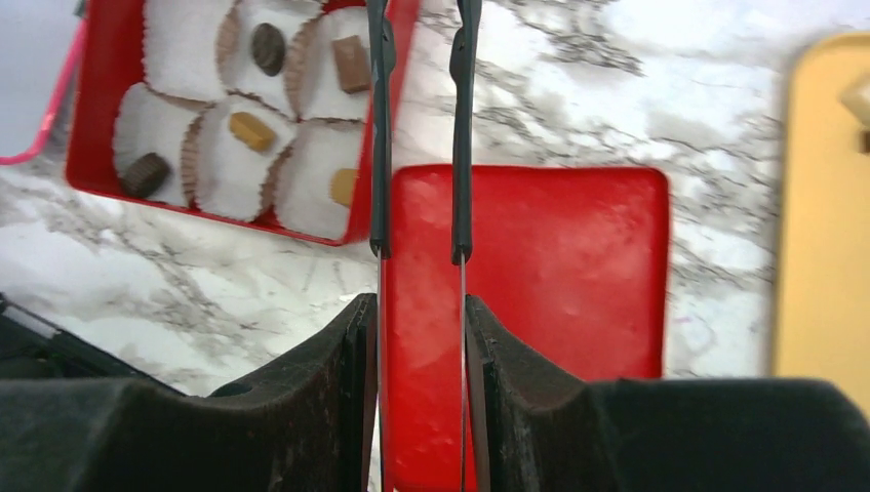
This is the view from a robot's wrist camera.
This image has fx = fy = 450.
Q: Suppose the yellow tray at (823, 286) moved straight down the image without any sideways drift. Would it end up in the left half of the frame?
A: No
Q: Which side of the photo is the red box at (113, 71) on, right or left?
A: Left
